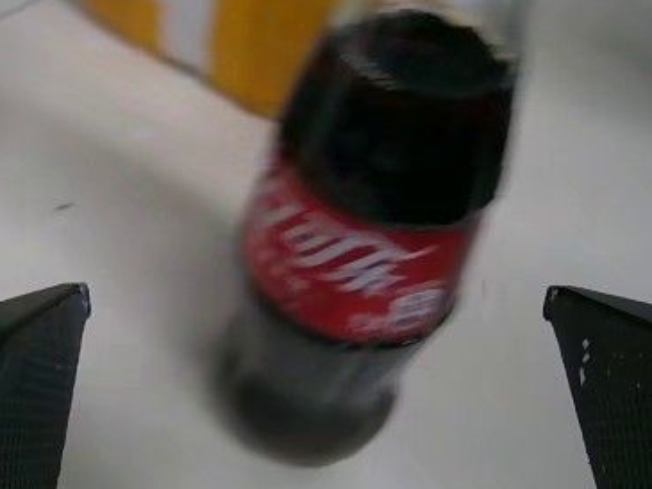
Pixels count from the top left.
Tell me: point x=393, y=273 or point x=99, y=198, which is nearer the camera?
point x=393, y=273
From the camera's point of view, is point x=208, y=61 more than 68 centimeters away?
no
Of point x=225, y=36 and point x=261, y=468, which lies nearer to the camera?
Point x=261, y=468 is closer.
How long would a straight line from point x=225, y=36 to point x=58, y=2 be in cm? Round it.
About 10 centimeters apart.
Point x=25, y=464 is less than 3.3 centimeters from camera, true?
no
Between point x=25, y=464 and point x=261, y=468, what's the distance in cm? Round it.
About 14 centimeters, straight-line.
